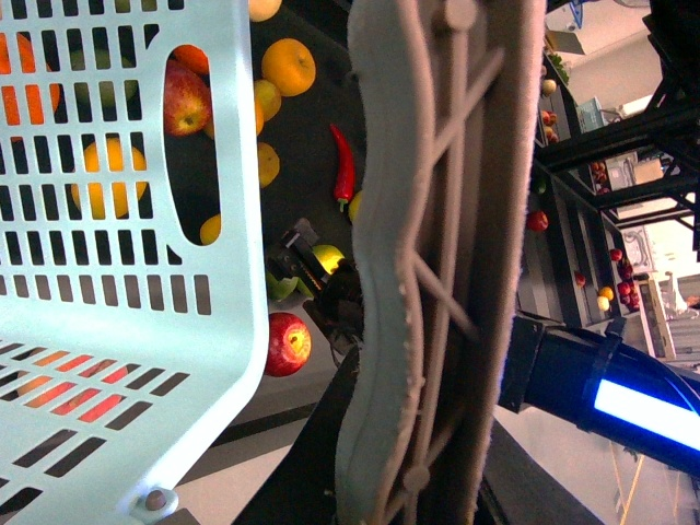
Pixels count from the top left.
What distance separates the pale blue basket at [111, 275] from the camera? Approximately 25.6 centimeters.
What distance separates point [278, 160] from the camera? Approximately 60.7 centimeters.
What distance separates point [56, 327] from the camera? Approximately 25.9 centimeters.
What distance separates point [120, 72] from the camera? Approximately 21.9 centimeters.
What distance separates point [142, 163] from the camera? Approximately 24.0 centimeters.
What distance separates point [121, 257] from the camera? Approximately 25.3 centimeters.
